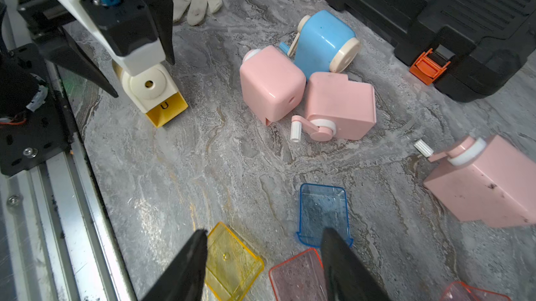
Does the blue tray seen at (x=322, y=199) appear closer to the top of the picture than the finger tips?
Yes.
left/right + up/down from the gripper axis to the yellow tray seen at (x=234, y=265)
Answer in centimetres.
3.5 centimetres left, 14.2 centimetres down.
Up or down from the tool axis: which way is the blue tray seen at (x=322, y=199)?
Down.
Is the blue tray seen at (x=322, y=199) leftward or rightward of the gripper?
Right.
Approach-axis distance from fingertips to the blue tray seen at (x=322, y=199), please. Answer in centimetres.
12.9 centimetres.
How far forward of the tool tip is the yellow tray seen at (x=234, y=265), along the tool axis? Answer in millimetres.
76 millimetres.
